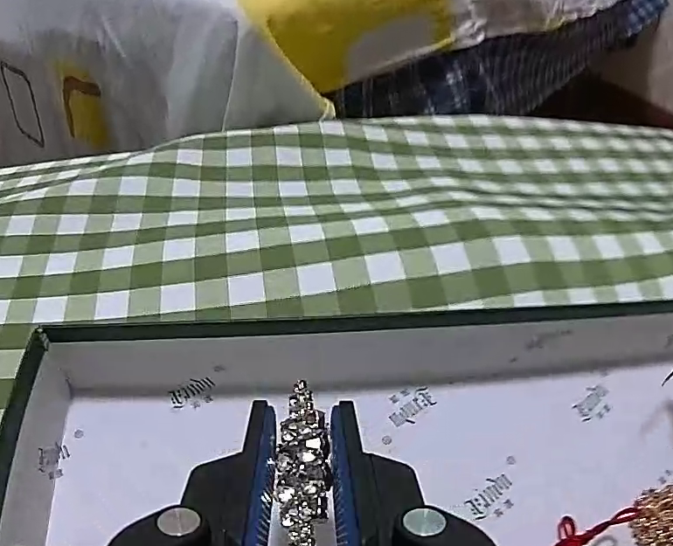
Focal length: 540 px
Q1. How far from the camera would you say the box tray near (x=25, y=413) is? Report lengths in centimeters.
A1. It's about 14.2 cm away.

Q2. From where the camera sits, does point (x=461, y=328) lie nearer than point (x=22, y=289)?
A2. yes

Q3. Tell me the distance between point (x=508, y=53) and the box tray near (x=25, y=413). Report lengths in centimeters.
A3. approx 61.4 cm

Q4. Please tell me the depth of point (x=402, y=376) as seen from the camera. Report lengths in centimeters.
A4. The camera is 18.9 cm from point (x=402, y=376).

